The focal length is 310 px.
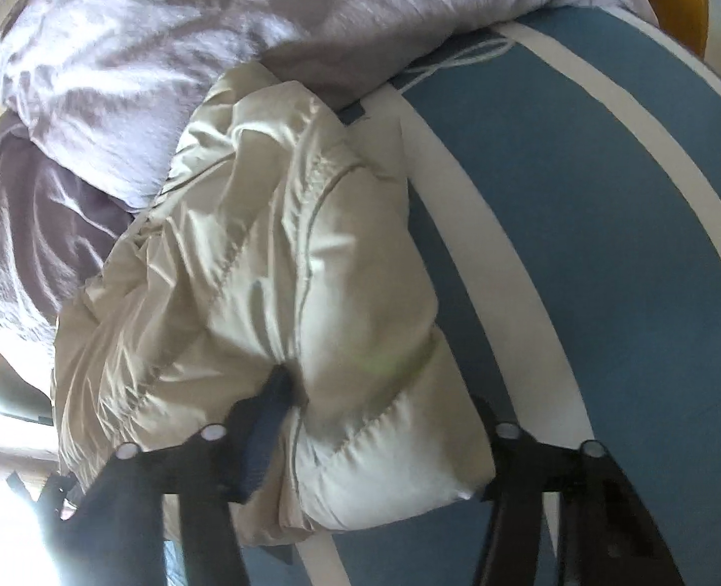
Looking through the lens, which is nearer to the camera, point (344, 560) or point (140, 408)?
point (344, 560)

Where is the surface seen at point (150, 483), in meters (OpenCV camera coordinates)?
(-0.053, 0.047, 0.054)

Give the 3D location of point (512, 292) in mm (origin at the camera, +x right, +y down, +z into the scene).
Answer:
(63, 0, 118)

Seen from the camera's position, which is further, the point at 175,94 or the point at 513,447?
the point at 175,94

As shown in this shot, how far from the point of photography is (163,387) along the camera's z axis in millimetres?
125

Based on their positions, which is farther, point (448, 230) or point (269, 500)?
point (448, 230)

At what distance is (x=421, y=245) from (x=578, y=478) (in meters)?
0.118

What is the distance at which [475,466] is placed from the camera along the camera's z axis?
0.219 feet

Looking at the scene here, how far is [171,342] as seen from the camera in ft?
0.419

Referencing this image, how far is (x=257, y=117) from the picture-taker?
0.406ft

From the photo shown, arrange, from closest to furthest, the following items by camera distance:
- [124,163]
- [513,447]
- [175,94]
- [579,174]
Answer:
[513,447] → [579,174] → [175,94] → [124,163]

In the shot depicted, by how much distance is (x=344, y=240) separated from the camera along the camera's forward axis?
0.096m

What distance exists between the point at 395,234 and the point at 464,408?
0.058m

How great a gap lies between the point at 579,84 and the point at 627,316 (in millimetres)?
143

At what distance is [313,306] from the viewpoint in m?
0.097

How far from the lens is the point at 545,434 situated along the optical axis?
0.312 feet

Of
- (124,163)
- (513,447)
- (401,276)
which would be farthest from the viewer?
(124,163)

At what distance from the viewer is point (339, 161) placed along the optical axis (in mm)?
109

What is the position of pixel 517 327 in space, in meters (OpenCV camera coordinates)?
(0.063, 0.014, 0.113)

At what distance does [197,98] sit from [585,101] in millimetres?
243

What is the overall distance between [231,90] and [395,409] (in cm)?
17.5

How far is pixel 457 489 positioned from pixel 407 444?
0.060 feet

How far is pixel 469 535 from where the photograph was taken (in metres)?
0.090
